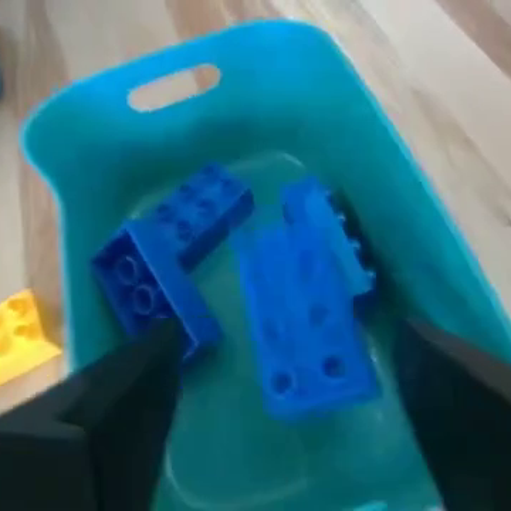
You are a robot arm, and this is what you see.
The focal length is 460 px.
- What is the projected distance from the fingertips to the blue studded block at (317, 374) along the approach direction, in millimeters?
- Moving straight along its axis, the tool tip reaches the level of the blue studded block at (317, 374) after 45 millimeters.
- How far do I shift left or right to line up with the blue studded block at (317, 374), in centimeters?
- To be in line with the blue studded block at (317, 374), the fingertips should slide 1.5 centimeters right.
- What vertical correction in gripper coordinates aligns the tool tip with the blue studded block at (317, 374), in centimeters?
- The TCP, moving up or down in the end effector's frame to center on the blue studded block at (317, 374), needs to go 4.2 centimeters down.
